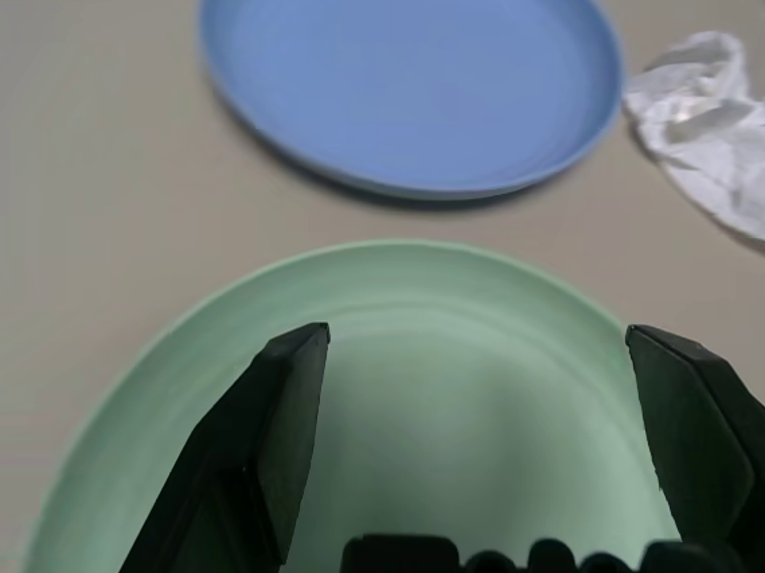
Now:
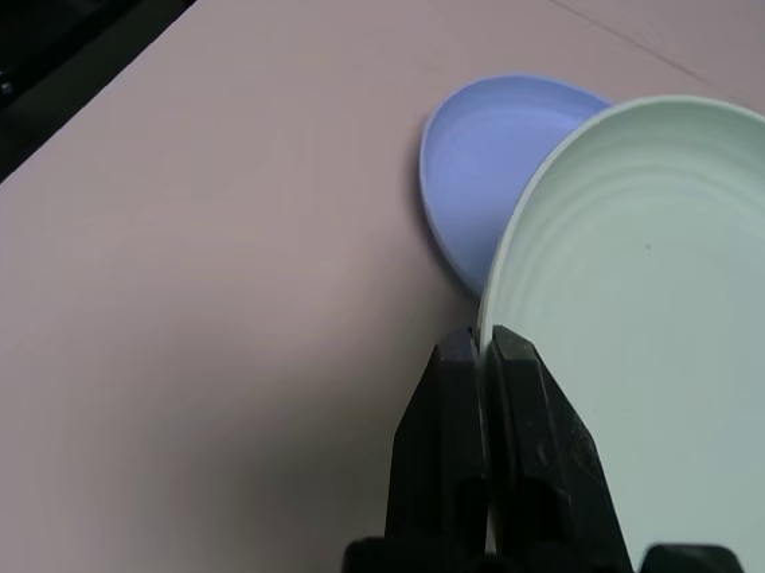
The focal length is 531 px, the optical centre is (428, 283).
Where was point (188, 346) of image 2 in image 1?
[4, 359]
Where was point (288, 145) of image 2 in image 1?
[76, 93]
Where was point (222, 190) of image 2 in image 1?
[3, 168]
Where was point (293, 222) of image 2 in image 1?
[106, 176]
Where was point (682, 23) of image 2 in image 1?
out of view
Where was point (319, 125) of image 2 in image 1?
[110, 58]
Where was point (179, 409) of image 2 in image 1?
[10, 437]
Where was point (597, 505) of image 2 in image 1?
on the gripper
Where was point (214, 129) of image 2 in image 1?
out of view
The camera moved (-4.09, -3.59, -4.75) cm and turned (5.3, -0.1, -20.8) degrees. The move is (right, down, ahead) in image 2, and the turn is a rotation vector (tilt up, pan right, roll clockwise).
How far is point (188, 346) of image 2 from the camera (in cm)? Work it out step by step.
In image 1: (4, 359)
Lens distortion: small
Corrected for the turn = (4, 359) rotated by (-5.3, 0.1, 20.8) degrees = (-4, 251)
Shift in x = -4 - 188 = -192 px
Pixels from centre = -4 - 428 = -432 px
Depth = (focal length × move right - pixels from centre × move ahead) / shift = (531 × (-4.09) - (-432) × (-4.75)) / (-192) = (-2171.79 - 2052) / (-192) = -4223.79 / (-192) = 22.0 cm
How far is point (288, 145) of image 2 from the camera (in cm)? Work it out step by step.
In image 1: (76, 93)
Lens distortion: small
Corrected for the turn = (76, 93) rotated by (-5.3, 0.1, 20.8) degrees = (169, 39)
Shift in x = 169 - 288 = -119 px
Pixels from centre = 169 - 428 = -259 px
Depth = (focal length × move right - pixels from centre × move ahead) / shift = (531 × (-4.09) - (-259) × (-4.75)) / (-119) = (-2171.79 - 1230.25) / (-119) = -3402.04 / (-119) = 28.6 cm
